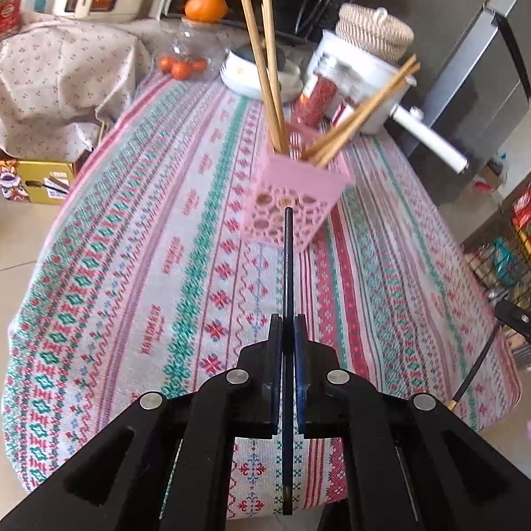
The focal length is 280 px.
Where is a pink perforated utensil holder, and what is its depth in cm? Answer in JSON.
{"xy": [283, 180], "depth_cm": 21.3}
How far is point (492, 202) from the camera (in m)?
2.110
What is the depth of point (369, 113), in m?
0.235
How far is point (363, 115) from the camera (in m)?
0.236
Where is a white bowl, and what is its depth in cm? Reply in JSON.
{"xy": [239, 73], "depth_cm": 42.1}
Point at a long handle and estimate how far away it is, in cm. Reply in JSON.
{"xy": [435, 143], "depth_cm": 50.9}
